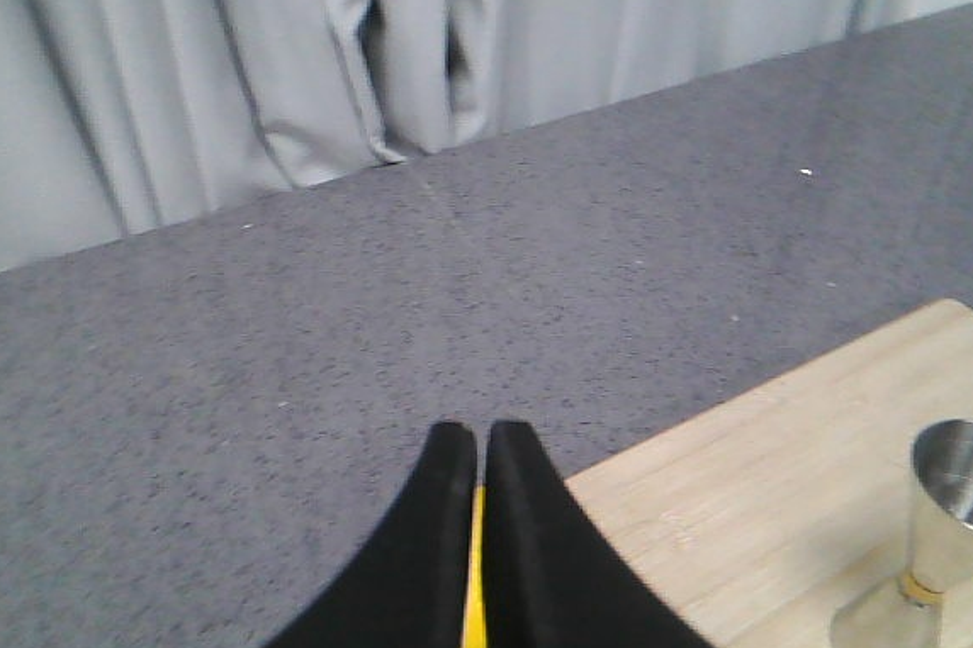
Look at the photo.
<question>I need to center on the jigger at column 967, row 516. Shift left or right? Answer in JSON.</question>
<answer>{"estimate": "right"}</answer>
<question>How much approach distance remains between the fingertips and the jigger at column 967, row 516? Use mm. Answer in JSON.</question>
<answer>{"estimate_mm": 136}</answer>
